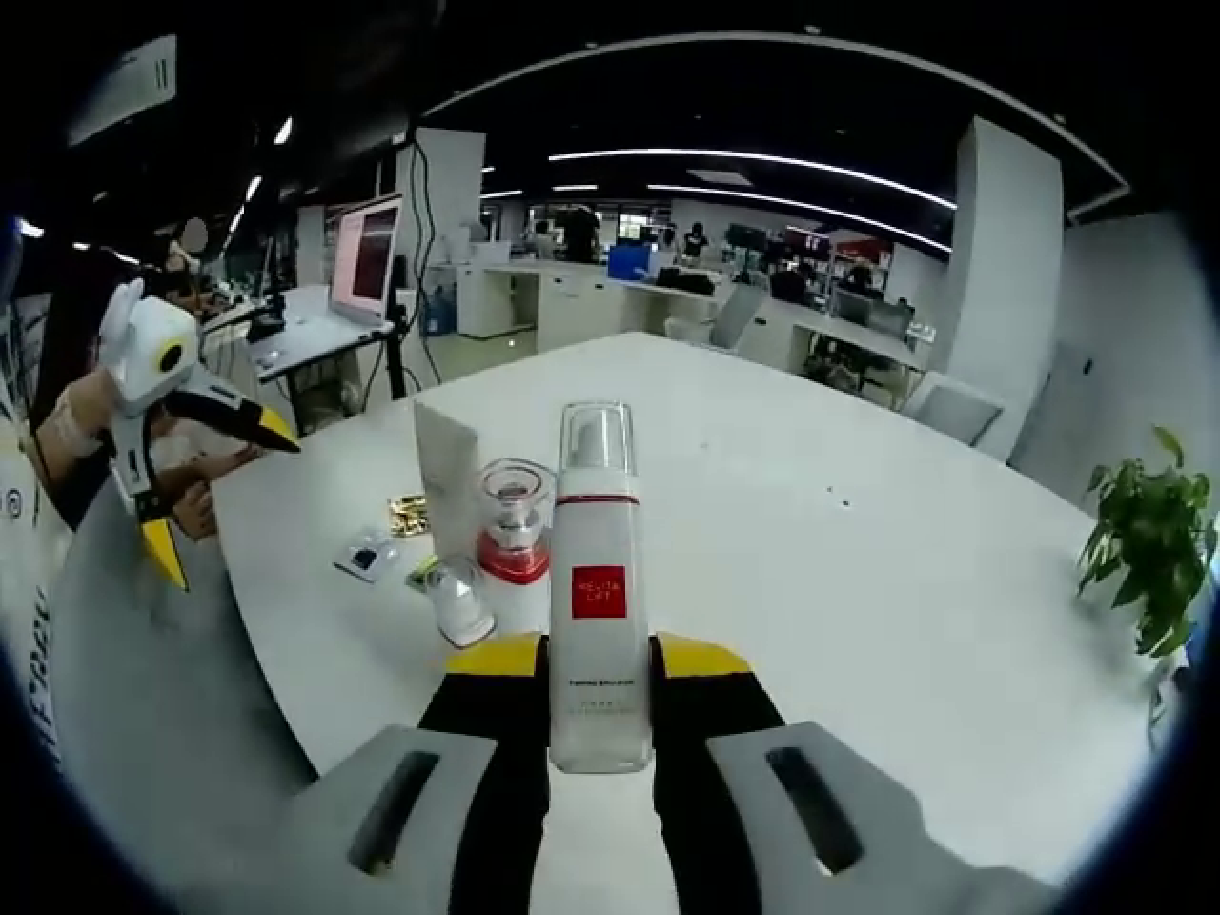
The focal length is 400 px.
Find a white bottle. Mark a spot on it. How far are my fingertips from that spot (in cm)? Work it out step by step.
Where the fingertips would meet: pixel (637, 622), depth ~ 12.8 cm
White bottle: pixel (597, 582), depth ~ 11.2 cm
Forward = object depth - fingertip depth = 11.2 - 12.8 = -1.6 cm
Right of the fingertips ~ -1.3 cm
Down from the fingertips ~ -2.0 cm
Straight-line distance = sqrt(forward**2 + right**2 + down**2) = sqrt((-1.6)**2 + (-1.3)**2 + (-2.0)**2) = 2.9 cm
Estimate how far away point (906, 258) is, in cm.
359.8
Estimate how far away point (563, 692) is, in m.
0.091
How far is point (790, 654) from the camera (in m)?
0.283
